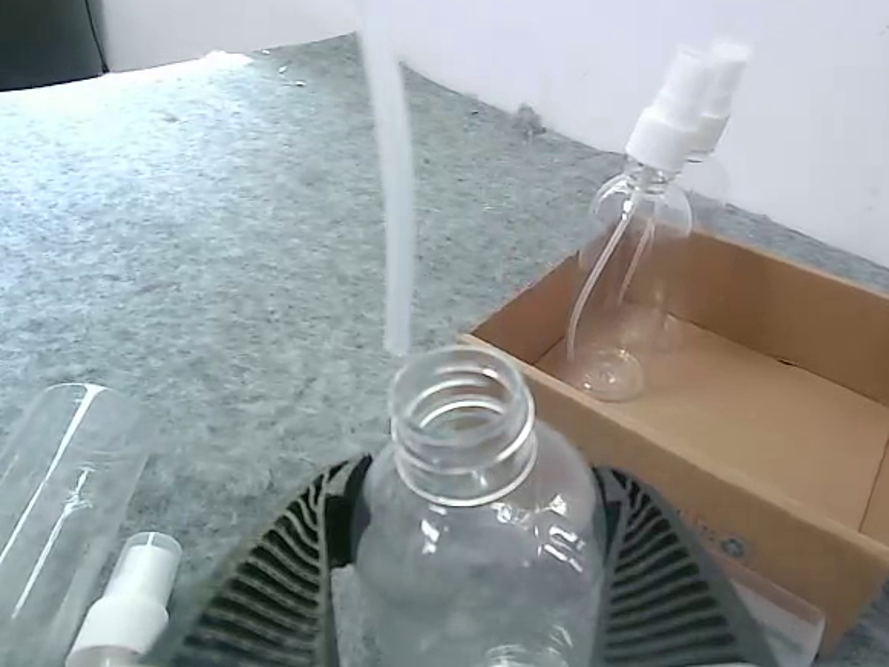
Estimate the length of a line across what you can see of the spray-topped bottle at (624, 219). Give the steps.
Actual size ≈ 4.1 cm
Endpoints: (590, 212), (689, 233)
Size in the image = sqrt((689 - 590)^2 + (233 - 212)^2) = 101 px
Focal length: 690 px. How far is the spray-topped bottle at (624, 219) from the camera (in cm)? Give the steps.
Depth = focal length * actual size / size in the image = 690 * 4.1 / 101 = 28.0 cm
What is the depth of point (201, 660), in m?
0.08
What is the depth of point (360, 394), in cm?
30.2
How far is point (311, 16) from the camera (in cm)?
73.2
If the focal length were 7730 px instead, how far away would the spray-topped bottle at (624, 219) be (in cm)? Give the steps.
Depth = focal length * actual size / size in the image = 7730 * 4.1 / 101 = 313.8 cm
